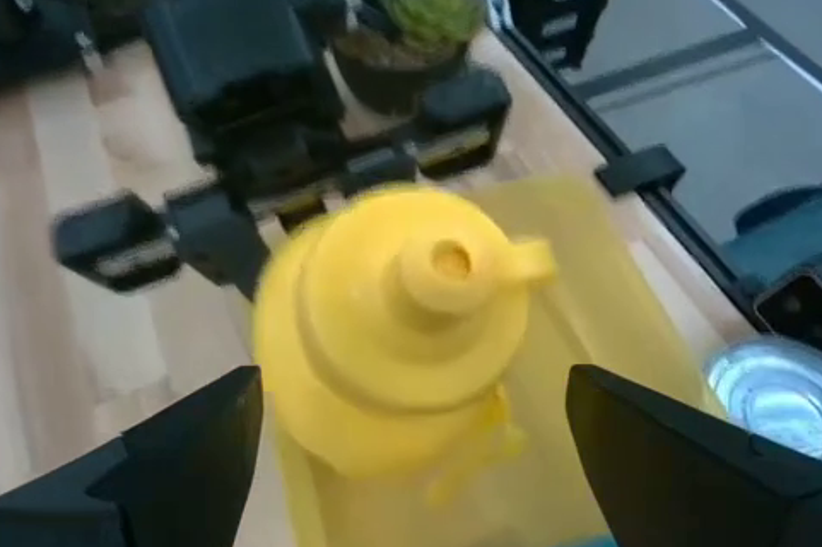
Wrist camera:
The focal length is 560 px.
In the end effector frame, the vertical misalignment between the approach axis and the yellow bottle is 1.9 centimetres up.
With the gripper as reference, the silver tin can sits to the right.
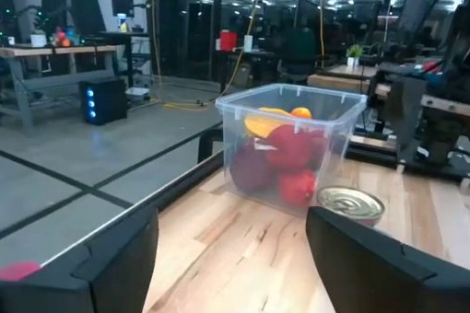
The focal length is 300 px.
With the gripper as reference, the fruit @ (295,182) sits to the right.
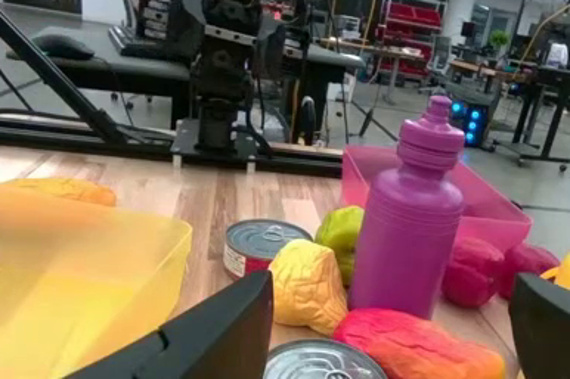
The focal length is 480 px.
With the gripper as reference, the purple bottle sits to the right.
